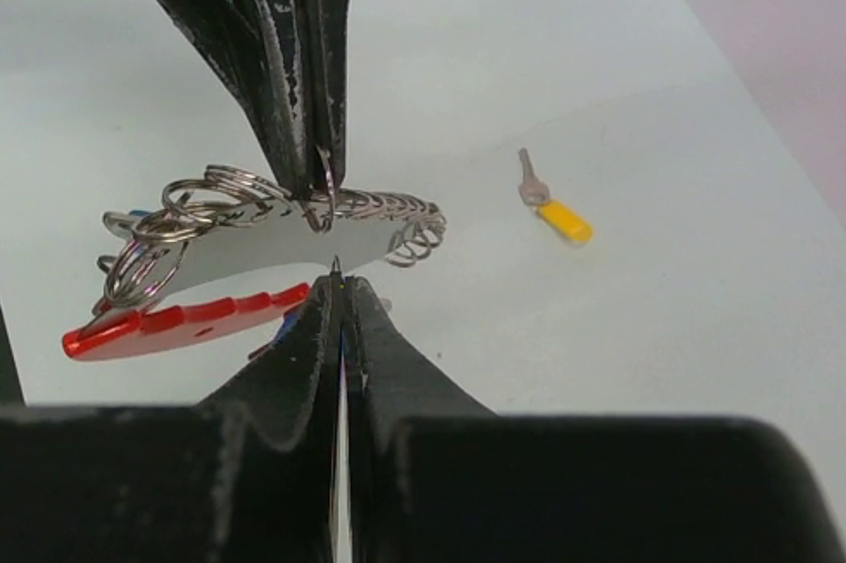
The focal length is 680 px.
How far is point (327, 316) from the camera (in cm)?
11.5
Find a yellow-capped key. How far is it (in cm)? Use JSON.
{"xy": [560, 216], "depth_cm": 52.3}
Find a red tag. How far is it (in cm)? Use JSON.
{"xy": [138, 334], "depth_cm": 17.7}
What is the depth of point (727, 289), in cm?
54.9
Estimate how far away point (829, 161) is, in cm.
61.6
